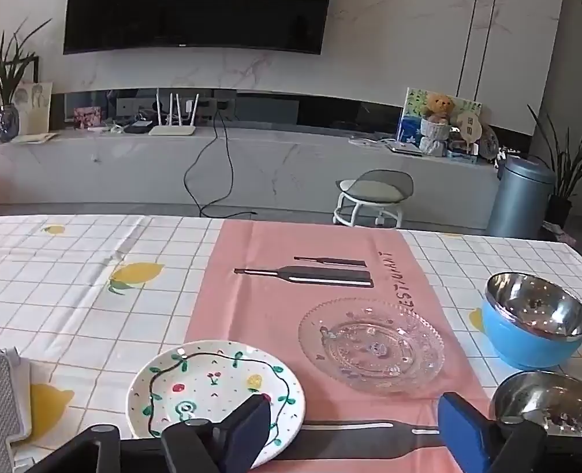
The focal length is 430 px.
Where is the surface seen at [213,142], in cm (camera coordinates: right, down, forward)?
(-32.6, -39.6, 176.6)

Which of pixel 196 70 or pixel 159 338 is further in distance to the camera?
pixel 196 70

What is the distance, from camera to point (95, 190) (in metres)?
1.81

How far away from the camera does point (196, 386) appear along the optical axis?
35.5 cm

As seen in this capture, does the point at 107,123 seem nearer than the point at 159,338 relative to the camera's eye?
No

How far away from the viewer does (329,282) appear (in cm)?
54.8

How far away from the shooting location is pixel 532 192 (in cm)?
163.1

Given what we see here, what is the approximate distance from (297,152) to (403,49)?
2.346 ft

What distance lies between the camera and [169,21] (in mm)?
1693

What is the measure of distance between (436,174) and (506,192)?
1.058ft

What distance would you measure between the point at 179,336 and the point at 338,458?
0.21m

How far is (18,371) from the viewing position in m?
0.34

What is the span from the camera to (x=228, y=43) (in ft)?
5.75

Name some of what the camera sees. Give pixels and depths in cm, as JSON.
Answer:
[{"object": "pink runner", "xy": [316, 272], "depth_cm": 56.7}]

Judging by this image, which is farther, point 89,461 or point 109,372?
point 109,372

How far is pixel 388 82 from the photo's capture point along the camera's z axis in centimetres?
191.0

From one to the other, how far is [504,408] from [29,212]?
6.521ft

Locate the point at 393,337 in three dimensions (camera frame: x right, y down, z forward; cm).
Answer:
(11.0, 10.9, 45.1)
